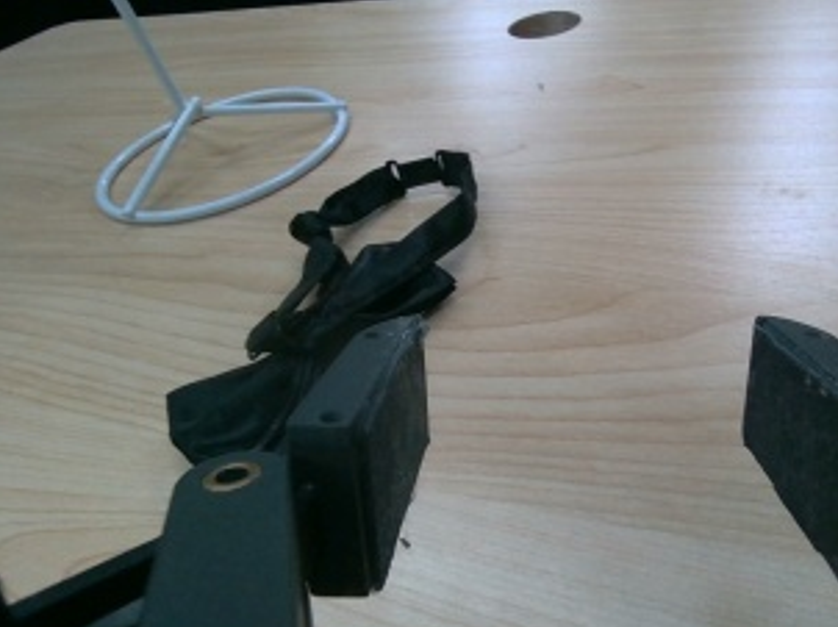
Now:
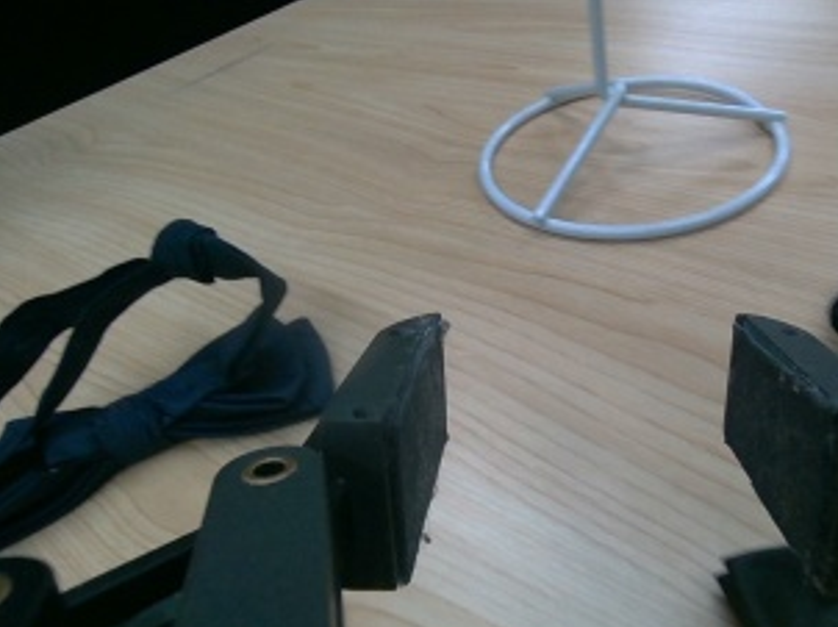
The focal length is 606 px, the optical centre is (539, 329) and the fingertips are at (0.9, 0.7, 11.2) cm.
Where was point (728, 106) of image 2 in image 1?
[305, 104]
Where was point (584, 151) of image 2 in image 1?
[163, 155]
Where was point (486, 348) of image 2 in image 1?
[65, 315]
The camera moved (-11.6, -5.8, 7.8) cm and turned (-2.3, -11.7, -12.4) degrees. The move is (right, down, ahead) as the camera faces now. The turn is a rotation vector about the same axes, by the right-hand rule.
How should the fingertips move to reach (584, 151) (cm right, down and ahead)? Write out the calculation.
In image 1: (163, 155)
Lens distortion: small
With the camera's turn undone = (163, 155) rotated by (2.3, 11.7, 12.4) degrees = (356, 87)
Disparity in x = 356 - 584 = -228 px
Pixels from centre = 356 - 539 = -183 px
Depth = (focal length * move right - pixels from centre * move ahead) / disparity = (606 * (-11.6) - (-183) * 7.8) / (-228) = (-7029.6 - (-1427.4)) / (-228) = -5602.2 / (-228) = 24.6 cm
Right of the camera = (x - centre x) * depth / focal length = (584 - 539) * 24.6 / 606 = 1.8 cm
Down from the camera = (y - centre y) * depth / focal length = (151 - 329) * 24.6 / 606 = -7.2 cm
Offset = (right, down, depth) - fingertips = (1.8, -7.2, 24.6) - (0.9, 0.7, 11.2) = (0.9, -7.9, 13.4) cm
Between the fingers? no
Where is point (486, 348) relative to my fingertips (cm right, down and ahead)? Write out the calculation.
In image 1: (65, 315)
Lens distortion: small
With the camera's turn undone = (65, 315) rotated by (2.3, 11.7, 12.4) degrees = (251, 216)
Disparity in x = 251 - 486 = -235 px
Pixels from centre = 251 - 539 = -288 px
Depth = (focal length * move right - pixels from centre * move ahead) / disparity = (606 * (-11.6) - (-288) * 7.8) / (-235) = (-7029.6 - (-2246.4)) / (-235) = -4783.2 / (-235) = 20.4 cm
Right of the camera = (x - centre x) * depth / focal length = (486 - 539) * 20.4 / 606 = -1.8 cm
Down from the camera = (y - centre y) * depth / focal length = (348 - 329) * 20.4 / 606 = 0.6 cm
Offset = (right, down, depth) - fingertips = (-1.8, 0.6, 20.4) - (0.9, 0.7, 11.2) = (-2.7, -0.1, 9.2) cm
Between the fingers? no
